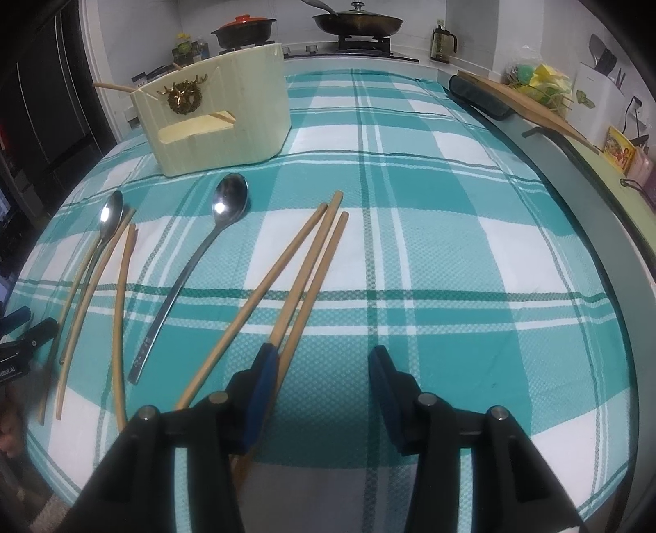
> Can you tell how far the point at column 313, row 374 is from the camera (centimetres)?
12.3 cm.
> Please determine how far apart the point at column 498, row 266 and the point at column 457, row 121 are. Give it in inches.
12.4 in.
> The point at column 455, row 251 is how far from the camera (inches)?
6.3 in.
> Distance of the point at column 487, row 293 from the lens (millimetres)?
141 mm.
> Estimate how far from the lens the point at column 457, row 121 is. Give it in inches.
12.2 in.
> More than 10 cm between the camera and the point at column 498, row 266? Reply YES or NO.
YES.
